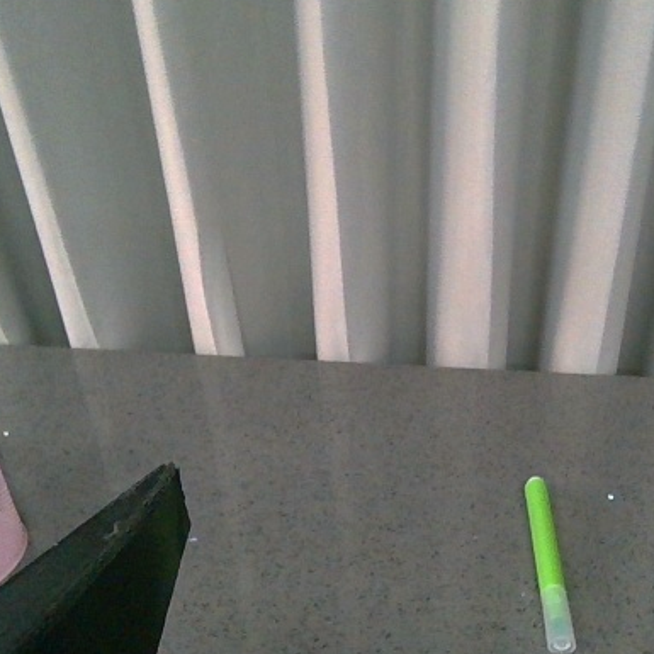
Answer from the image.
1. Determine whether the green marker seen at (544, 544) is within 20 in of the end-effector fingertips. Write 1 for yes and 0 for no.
1
